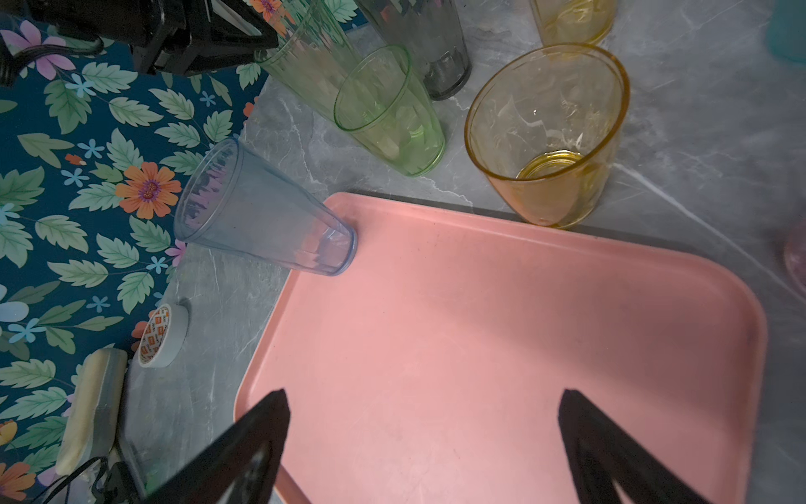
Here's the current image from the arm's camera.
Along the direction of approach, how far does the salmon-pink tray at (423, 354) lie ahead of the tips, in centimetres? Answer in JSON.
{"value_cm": 10.9}

